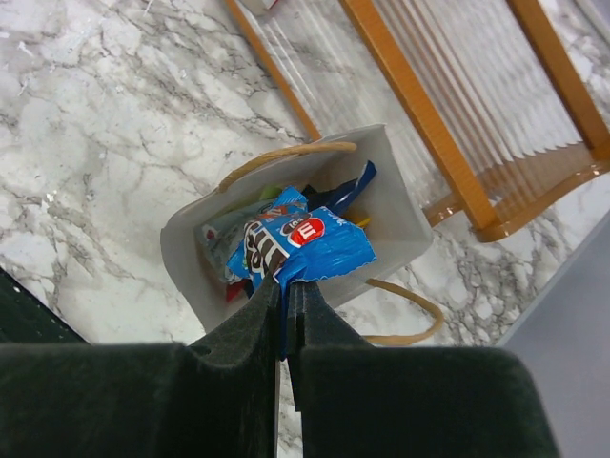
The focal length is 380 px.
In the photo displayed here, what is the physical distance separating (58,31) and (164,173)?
0.584 feet

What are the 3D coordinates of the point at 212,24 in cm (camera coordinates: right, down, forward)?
(-10.4, -22.6, 40.9)

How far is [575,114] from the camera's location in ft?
1.008

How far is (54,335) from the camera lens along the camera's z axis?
388 mm

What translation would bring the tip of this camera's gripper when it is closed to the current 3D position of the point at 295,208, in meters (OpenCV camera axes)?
(0.002, -0.029, 0.032)

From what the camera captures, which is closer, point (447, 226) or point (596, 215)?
point (447, 226)

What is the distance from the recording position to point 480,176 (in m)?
0.446

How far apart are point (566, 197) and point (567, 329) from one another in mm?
169

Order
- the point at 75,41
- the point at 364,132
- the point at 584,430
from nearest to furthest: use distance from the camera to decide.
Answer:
the point at 364,132, the point at 584,430, the point at 75,41

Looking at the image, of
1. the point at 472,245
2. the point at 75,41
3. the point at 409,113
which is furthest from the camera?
the point at 472,245

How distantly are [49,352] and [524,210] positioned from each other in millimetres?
314

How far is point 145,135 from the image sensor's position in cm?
39.9

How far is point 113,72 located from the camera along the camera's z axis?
0.393 meters

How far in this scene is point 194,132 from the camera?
40.8 cm

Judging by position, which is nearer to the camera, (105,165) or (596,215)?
(105,165)

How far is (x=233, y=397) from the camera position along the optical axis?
4.8cm

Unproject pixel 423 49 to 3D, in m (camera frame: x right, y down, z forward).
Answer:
(0.142, -0.221, 0.453)

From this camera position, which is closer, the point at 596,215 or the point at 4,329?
the point at 4,329

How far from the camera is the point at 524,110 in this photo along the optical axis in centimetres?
47.8

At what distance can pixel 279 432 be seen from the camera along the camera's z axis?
9.3cm

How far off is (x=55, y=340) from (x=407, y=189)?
0.386 metres

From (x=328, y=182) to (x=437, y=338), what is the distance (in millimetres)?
251

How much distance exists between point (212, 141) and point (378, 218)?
0.213 m

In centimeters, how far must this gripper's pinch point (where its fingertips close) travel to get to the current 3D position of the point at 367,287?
10.6

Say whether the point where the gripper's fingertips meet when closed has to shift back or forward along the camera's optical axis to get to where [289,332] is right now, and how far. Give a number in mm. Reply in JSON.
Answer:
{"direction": "back", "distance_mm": 59}

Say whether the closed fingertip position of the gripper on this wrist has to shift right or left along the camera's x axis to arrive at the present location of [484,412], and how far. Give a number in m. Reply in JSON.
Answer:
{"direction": "right", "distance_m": 0.022}

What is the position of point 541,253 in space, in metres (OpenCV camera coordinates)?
(0.304, 0.029, 0.481)
